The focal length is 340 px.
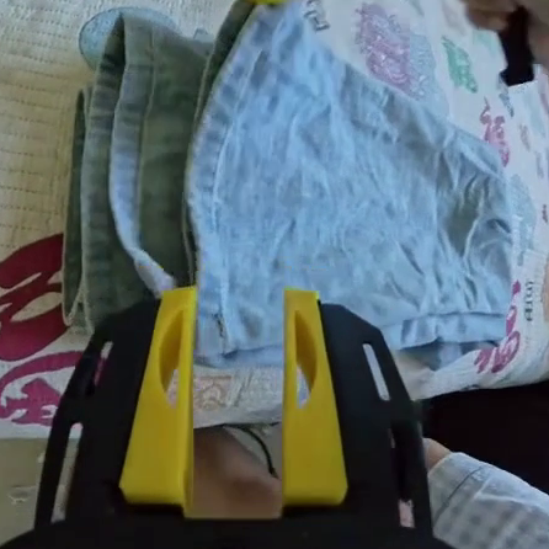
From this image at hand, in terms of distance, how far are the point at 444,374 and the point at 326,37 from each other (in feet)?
1.47

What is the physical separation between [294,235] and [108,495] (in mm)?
203

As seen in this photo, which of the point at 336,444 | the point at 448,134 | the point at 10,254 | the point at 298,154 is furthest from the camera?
the point at 448,134

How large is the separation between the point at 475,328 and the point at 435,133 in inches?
8.55

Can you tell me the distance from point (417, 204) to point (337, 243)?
0.12m

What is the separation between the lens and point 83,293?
172mm

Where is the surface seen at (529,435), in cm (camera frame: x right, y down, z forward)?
(78.8, 47.2, 81.5)

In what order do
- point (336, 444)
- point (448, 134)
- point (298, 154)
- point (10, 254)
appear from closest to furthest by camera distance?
point (336, 444) → point (10, 254) → point (298, 154) → point (448, 134)

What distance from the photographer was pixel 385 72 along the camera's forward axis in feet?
1.17

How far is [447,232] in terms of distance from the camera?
33.8cm

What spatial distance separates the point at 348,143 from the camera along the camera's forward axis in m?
0.27

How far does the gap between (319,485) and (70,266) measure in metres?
0.19

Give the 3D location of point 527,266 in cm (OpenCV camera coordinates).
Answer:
(49.9, -1.8, 57.8)

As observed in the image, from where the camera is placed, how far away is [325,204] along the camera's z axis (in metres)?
0.25

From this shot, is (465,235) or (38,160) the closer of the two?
(38,160)

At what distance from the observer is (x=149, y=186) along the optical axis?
18.1 cm

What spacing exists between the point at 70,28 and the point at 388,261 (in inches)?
12.53

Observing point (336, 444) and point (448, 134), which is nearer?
point (336, 444)

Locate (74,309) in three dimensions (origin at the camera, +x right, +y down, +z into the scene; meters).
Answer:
(-0.116, 0.020, 0.177)

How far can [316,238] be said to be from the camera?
24.9 centimetres

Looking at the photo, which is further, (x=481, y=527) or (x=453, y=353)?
(x=453, y=353)

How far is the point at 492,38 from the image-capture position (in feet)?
1.84

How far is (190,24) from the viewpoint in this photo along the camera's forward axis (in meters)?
0.24
